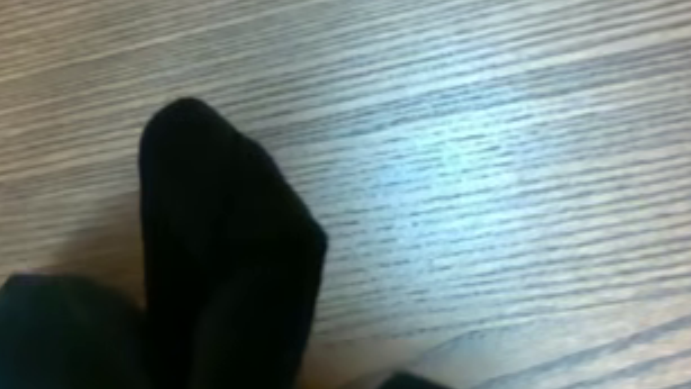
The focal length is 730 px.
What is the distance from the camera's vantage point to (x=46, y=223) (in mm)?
285

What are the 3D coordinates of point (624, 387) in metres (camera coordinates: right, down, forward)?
(0.100, 0.071, 0.294)

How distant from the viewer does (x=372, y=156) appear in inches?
11.46

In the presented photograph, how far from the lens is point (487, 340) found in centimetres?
29.2

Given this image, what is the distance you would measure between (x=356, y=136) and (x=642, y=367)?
13.5 cm

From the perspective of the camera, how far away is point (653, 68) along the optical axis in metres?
0.30

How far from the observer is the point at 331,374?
0.951 feet

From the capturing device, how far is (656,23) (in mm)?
296

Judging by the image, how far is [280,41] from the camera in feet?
0.95

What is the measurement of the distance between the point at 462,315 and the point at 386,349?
3.2 centimetres

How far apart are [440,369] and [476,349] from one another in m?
0.02

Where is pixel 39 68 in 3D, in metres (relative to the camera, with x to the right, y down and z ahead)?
(-0.127, -0.052, 0.285)

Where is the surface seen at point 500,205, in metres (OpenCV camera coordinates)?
(0.057, 0.004, 0.293)

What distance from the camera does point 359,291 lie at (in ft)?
0.95

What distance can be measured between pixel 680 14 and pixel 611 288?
106 millimetres

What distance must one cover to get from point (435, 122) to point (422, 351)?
0.289 feet

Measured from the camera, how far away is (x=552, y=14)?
0.29 meters

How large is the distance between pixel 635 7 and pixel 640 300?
10.9 cm
